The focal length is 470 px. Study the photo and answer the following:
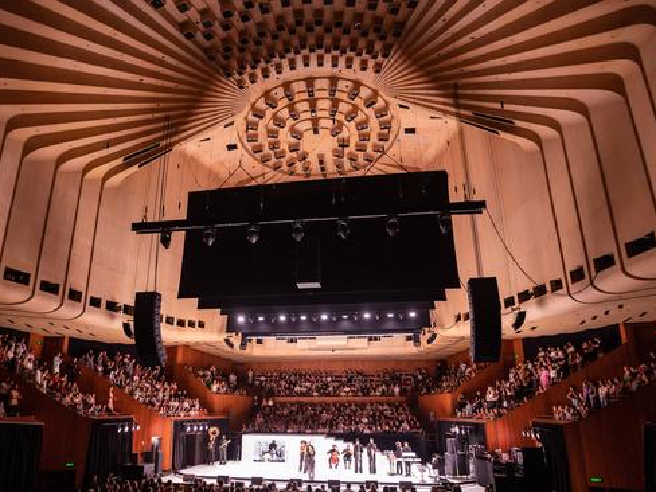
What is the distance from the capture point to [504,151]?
15.0 metres

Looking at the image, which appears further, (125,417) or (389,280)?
(125,417)

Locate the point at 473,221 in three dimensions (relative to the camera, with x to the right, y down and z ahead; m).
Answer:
(5.16, -0.89, 17.06)

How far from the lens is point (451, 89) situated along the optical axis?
11565 millimetres

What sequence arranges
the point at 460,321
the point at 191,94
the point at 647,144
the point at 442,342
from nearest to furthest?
the point at 647,144, the point at 191,94, the point at 460,321, the point at 442,342

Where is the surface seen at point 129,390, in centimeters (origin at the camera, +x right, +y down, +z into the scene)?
(-785, 571, 1798)

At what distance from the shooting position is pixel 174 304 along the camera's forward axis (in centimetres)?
1854

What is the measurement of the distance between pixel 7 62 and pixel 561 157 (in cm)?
1276

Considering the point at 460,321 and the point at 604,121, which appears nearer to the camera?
the point at 604,121

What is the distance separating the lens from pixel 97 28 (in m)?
8.65

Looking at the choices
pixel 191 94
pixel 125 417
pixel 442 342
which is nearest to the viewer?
pixel 191 94

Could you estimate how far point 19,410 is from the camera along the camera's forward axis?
13.5 meters

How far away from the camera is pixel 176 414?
1887 centimetres

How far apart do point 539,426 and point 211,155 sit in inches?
575

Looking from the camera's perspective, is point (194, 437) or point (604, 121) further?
point (194, 437)

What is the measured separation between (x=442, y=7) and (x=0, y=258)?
37.0ft

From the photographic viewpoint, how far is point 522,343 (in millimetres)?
20841

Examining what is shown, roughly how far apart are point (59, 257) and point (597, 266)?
1379cm

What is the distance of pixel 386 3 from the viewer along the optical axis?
950cm

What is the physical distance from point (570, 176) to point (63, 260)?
537 inches

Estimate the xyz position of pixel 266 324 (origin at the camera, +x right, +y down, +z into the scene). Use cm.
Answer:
(-251, 319, 1885)

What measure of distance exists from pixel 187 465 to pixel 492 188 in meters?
16.0

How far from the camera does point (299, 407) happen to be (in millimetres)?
24997
